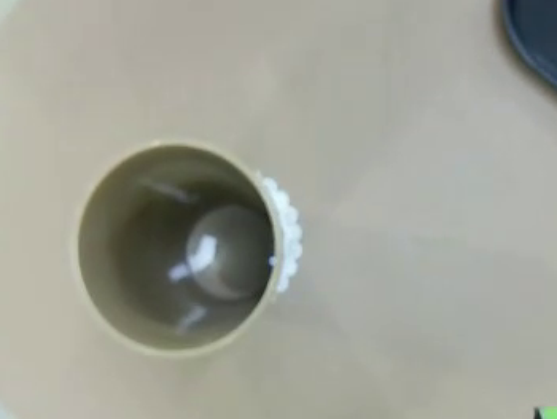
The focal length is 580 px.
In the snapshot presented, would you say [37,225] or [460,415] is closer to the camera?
[460,415]

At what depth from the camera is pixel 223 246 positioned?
38.5 centimetres

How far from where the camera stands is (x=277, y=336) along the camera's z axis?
377mm

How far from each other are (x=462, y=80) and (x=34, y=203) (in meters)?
0.316

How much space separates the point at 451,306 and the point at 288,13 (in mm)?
231

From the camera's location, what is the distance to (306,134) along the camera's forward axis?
38.7 centimetres

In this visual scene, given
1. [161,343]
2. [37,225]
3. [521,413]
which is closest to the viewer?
[161,343]

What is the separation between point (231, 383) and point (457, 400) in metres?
0.153

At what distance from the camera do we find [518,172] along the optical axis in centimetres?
37.3

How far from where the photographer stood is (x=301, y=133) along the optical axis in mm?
387

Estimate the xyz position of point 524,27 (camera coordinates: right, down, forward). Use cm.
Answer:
(17.4, -13.3, 37.8)

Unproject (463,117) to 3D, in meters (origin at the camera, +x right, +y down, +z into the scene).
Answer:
(0.126, -0.064, 0.380)

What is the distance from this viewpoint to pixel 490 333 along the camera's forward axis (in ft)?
1.201

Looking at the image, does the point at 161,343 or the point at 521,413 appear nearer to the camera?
the point at 161,343

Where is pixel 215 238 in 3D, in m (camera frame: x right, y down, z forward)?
(-0.042, 0.019, 0.386)

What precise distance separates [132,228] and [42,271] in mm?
154

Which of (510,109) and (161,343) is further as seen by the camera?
(510,109)

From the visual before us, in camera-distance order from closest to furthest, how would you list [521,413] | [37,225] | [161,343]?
[161,343] → [521,413] → [37,225]

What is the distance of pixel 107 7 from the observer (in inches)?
16.04

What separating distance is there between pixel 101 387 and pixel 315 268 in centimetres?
17.3

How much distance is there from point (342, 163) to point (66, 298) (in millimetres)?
215

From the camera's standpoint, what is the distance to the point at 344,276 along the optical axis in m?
0.377

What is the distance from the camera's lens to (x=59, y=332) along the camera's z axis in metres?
0.389
